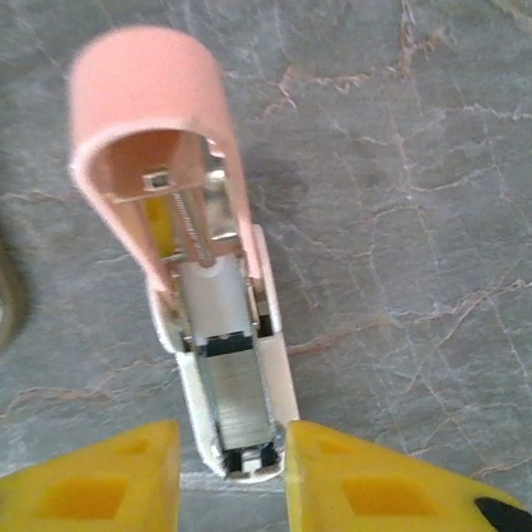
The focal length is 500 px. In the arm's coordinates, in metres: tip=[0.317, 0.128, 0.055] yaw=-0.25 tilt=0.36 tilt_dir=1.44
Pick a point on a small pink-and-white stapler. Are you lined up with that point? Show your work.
Small pink-and-white stapler: pixel (203, 275)
Going straight down, the gripper lands at: (239, 398)
Gap right in the picture ≈ -0.008 m
Gap up in the picture ≈ 0.030 m
Picture right, in the arm's axes = (cos(yaw), sin(yaw)) = (cos(-0.25), sin(-0.25)) = (0.969, -0.247)
Picture up, in the arm's axes = (-sin(yaw), cos(yaw)) = (0.247, 0.969)
Move = gap right × picture right + gap up × picture up = -0.008 × (0.969, -0.247) + 0.030 × (0.247, 0.969) = (0.000, 0.031) m
Goal = tip + move = (0.317, 0.128) + (0.000, 0.031) = (0.317, 0.159) m
Length of the move = √(0.000² + 0.031²) = 0.031 m
Lined up (within 0.02 m)? 0.031 ≥ 0.02, so no
